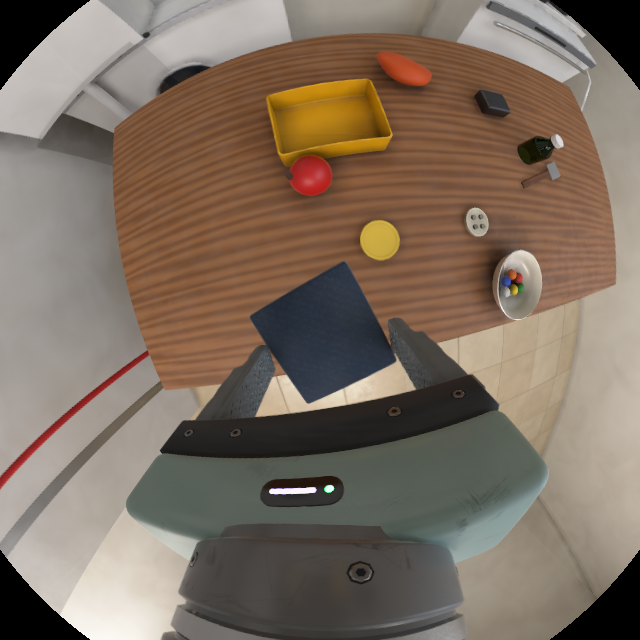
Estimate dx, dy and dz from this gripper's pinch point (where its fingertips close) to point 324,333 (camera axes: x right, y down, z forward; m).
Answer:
(-0.004, -0.011, -0.008)

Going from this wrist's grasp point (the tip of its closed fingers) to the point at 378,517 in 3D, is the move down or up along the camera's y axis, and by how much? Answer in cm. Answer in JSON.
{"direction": "down", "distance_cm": 1.6}

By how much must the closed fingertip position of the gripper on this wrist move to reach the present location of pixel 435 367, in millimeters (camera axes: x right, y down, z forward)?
(44, 1, -89)

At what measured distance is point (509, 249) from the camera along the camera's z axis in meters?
0.398

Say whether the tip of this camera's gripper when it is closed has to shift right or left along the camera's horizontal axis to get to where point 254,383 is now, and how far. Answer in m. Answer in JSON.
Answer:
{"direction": "left", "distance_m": 0.049}

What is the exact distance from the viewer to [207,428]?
72 mm

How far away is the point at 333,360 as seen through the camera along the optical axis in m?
0.182

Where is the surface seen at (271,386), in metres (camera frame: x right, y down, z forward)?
(-0.302, 0.413, 1.416)

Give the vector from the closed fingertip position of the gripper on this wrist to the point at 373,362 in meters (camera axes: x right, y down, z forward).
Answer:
(0.034, 0.013, -0.004)

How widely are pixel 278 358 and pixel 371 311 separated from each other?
80 millimetres

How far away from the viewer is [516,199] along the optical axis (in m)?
0.364

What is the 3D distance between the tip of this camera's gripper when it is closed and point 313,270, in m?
0.276

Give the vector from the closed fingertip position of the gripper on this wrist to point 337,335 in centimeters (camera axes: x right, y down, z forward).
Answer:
(0.6, -0.9, -0.8)

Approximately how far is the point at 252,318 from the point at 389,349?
108 mm

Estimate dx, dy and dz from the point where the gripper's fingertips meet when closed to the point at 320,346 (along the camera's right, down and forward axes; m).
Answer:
(-0.007, 0.000, -0.005)

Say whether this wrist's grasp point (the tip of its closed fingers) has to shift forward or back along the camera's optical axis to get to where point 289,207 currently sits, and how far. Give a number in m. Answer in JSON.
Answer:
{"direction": "forward", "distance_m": 0.221}

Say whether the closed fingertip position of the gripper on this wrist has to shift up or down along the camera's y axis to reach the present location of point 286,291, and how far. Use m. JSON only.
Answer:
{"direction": "up", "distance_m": 0.075}

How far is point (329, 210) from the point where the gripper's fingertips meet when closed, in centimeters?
31.3

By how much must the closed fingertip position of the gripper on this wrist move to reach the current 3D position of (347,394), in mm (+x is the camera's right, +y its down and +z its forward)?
(162, 438, 1223)

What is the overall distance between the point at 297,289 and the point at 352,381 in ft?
0.278
